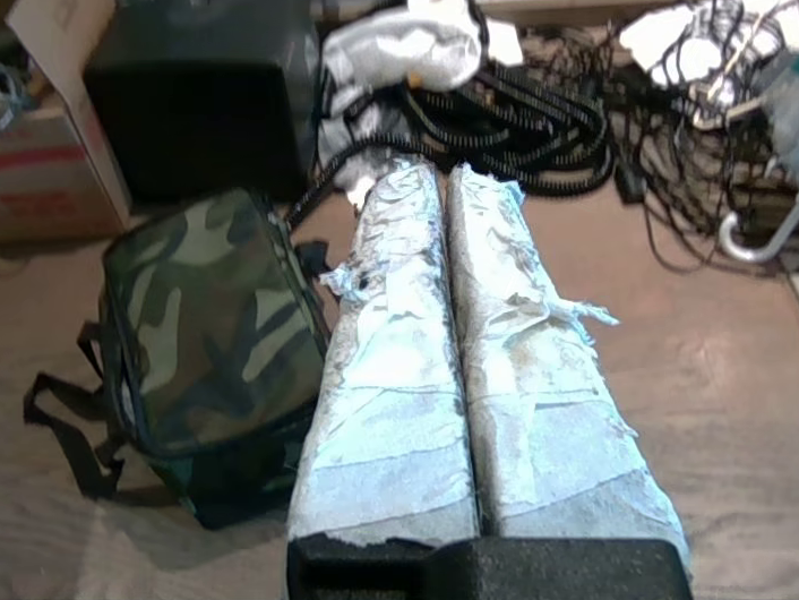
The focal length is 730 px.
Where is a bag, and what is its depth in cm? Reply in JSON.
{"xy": [206, 335], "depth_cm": 70.0}
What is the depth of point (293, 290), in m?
0.726
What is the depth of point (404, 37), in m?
1.061
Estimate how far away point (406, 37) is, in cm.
106.1
